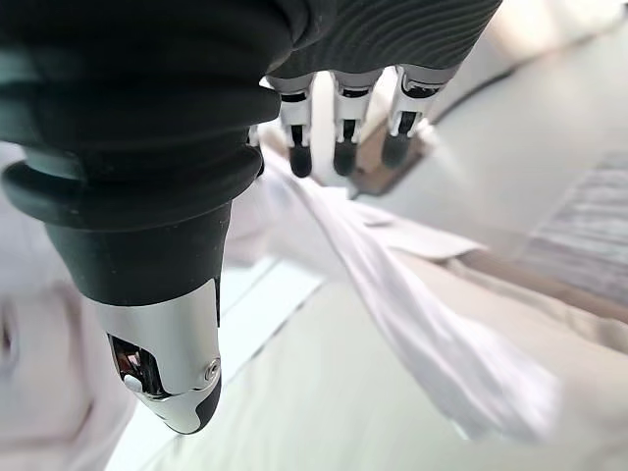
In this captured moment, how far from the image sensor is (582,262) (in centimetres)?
79.2

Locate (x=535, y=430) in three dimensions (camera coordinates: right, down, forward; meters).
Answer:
(0.210, 0.163, 0.277)

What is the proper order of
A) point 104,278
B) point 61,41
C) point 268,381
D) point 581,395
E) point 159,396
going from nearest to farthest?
point 61,41 < point 104,278 < point 159,396 < point 581,395 < point 268,381

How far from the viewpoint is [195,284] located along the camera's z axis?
0.256 feet

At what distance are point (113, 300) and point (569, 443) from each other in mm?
368

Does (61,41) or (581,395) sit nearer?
(61,41)

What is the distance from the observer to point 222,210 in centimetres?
7.5

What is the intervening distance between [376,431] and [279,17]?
38.7 centimetres

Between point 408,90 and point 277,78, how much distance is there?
6.2cm

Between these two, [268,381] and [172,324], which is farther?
[268,381]

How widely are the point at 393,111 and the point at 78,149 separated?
148 millimetres

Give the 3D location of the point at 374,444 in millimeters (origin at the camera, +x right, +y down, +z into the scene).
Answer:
(79, 213, 336)

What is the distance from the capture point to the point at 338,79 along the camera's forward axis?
125mm

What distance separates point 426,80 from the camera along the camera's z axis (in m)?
0.114

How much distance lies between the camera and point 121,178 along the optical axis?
5.5 cm

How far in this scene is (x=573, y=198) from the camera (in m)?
0.966

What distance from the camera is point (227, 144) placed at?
0.066 metres

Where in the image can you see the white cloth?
(392, 285)
